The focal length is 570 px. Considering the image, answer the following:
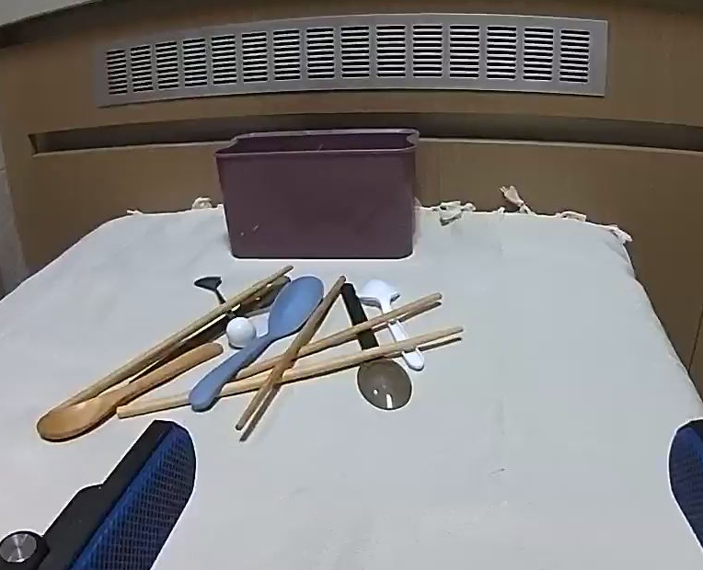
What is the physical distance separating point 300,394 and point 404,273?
187mm

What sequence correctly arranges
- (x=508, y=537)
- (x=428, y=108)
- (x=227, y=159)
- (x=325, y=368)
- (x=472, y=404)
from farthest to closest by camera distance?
(x=428, y=108), (x=227, y=159), (x=325, y=368), (x=472, y=404), (x=508, y=537)

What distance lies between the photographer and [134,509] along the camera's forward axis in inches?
3.55

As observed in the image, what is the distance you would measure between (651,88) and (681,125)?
0.179 ft

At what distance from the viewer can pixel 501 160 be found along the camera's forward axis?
57.1 cm

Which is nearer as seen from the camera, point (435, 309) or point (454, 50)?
point (435, 309)

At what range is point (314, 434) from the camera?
31.4cm

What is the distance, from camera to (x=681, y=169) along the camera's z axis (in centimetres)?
52.5

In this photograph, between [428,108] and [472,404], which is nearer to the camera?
[472,404]

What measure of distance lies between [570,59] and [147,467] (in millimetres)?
549

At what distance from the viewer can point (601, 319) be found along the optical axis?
1.314 feet

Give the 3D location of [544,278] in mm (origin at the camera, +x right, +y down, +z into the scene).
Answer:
(165, -5, 471)

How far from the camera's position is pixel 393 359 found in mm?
379

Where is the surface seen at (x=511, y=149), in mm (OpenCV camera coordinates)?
(164, -141, 564)

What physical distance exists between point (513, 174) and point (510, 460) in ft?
1.21

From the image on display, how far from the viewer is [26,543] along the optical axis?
7.4 cm

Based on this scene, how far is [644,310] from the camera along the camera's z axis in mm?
408

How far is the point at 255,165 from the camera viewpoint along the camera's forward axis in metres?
0.51

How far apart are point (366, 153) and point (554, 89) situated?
0.693 ft

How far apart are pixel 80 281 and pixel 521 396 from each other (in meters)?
0.42

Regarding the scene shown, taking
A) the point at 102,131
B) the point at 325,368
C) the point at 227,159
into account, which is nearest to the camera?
the point at 325,368

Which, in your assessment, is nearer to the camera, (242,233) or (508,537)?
(508,537)

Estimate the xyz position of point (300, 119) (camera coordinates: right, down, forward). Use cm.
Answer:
(-5.8, -17.8, 60.0)
